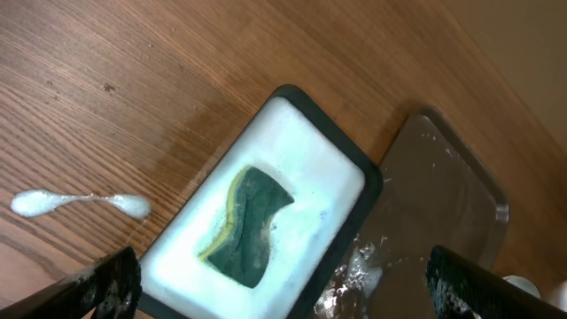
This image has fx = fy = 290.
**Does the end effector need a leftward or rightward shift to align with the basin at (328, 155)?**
I'm going with right.

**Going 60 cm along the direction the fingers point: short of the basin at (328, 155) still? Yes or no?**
No.

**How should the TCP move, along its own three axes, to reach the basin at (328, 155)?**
The gripper should go 5.7 cm to the right, 8.7 cm down and 26.9 cm forward.

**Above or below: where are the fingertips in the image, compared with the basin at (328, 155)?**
The fingertips appear below the basin at (328, 155) in the image.

